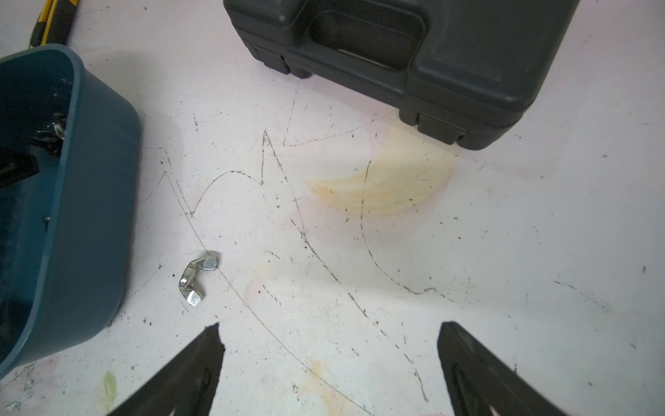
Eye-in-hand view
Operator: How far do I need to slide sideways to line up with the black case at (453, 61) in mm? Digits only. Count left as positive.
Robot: -70
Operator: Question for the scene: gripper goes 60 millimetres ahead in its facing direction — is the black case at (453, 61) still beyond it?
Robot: Yes
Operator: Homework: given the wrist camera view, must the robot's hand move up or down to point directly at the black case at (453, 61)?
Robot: up
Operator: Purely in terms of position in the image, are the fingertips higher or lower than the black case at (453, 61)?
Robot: Lower
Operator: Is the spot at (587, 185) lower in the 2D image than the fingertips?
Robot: No
